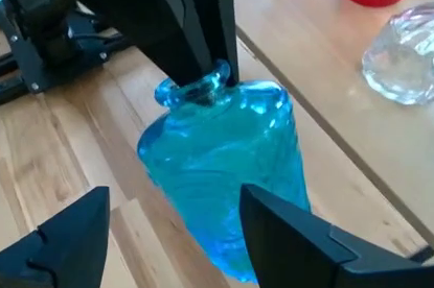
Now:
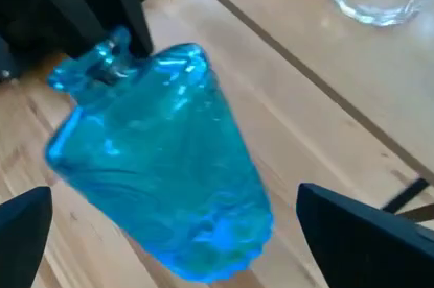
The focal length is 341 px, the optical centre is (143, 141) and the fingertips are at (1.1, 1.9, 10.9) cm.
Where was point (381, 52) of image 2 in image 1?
[401, 127]
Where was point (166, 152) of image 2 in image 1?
[246, 169]
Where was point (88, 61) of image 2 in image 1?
[193, 85]
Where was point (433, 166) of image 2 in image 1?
out of view
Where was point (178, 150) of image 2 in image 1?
[256, 169]
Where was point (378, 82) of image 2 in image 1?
[396, 153]
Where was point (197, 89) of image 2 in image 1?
[283, 123]
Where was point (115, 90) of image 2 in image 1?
[209, 112]
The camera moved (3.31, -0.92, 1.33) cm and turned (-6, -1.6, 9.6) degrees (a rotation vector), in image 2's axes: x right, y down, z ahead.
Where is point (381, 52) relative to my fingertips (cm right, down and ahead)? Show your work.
Same point in image 1: (401, 127)
Lens distortion: small, but the shift is too small to rely on once the turn is undone
Depth by eye ~ 24.6 cm
Right of the camera ~ 17.4 cm
Down from the camera ~ -6.5 cm
From the fingertips = (right, down, depth) - fingertips = (17.4, -6.5, 24.6) - (1.1, 1.9, 10.9) = (16.3, -8.4, 13.7) cm
Between the fingers? no
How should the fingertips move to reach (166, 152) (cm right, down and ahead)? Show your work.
Same point in image 1: (246, 169)
Lens distortion: small
With the camera's turn undone = (246, 169) rotated by (6, 1.6, -9.6) degrees = (257, 115)
Parallax in x = 257 - 166 = 91 px
Pixels from centre = 257 - 143 = 114 px
Depth = (focal length * move right - pixels from centre * move ahead) / parallax = (341 * 3.31 - 114 * 1.33) / 91 = (1128.71 - 151.62) / 91 = 977.09 / 91 = 10.7 cm
Right of the camera = (x - centre x) * depth / focal length = (166 - 143) * 10.7 / 341 = 0.7 cm
Down from the camera = (y - centre y) * depth / focal length = (152 - 141) * 10.7 / 341 = 0.3 cm
From the fingertips = (right, down, depth) - fingertips = (0.7, 0.3, 10.7) - (1.1, 1.9, 10.9) = (-0.4, -1.6, -0.2) cm
Between the fingers? maybe
